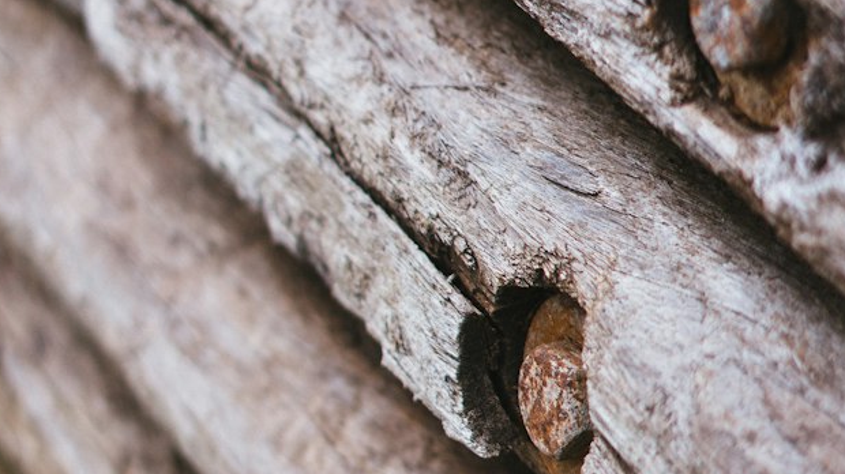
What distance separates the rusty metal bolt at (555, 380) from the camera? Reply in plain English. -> It's 47.8 cm away.
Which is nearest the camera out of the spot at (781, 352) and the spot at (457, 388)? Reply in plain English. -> The spot at (781, 352).
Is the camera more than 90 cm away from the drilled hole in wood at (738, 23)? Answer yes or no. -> No.
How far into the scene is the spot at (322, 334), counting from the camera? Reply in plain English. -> Close to 60.2 cm.
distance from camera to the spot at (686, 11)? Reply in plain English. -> It's about 44.5 cm away.
